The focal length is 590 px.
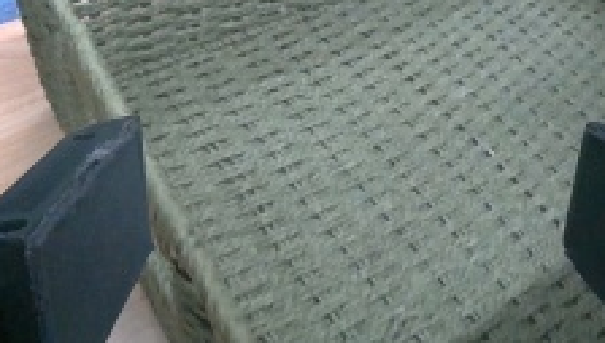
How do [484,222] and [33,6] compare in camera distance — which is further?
[484,222]

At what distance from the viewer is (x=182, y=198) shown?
277mm

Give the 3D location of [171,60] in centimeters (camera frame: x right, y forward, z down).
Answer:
(-7.4, 32.8, -6.3)

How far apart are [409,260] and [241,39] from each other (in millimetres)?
165

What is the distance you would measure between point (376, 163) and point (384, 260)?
5.5 cm

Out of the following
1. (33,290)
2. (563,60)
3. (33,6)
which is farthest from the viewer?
(563,60)

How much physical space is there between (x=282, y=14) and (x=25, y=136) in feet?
0.53

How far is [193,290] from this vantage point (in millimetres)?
136

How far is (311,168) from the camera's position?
0.969ft

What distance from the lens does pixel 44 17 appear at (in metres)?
0.20

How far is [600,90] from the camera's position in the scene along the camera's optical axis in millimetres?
356

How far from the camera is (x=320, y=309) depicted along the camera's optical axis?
25.1 cm

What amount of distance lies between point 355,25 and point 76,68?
219mm

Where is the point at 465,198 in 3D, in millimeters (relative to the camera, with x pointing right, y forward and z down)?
(82, 294, 13)

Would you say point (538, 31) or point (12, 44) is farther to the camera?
point (538, 31)

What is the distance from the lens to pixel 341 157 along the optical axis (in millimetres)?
302

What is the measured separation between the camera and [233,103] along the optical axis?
0.31 m

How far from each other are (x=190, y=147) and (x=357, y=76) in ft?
0.35

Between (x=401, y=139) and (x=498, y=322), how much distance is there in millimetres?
105

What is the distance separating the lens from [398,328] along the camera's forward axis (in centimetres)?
25.0

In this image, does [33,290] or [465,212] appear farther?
[465,212]

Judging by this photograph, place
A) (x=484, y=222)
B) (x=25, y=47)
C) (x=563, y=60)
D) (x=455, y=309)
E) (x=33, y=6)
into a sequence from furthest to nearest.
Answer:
(x=563, y=60) > (x=25, y=47) > (x=484, y=222) > (x=455, y=309) > (x=33, y=6)

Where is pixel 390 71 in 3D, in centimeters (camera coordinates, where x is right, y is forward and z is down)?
(5.2, 34.5, -5.9)
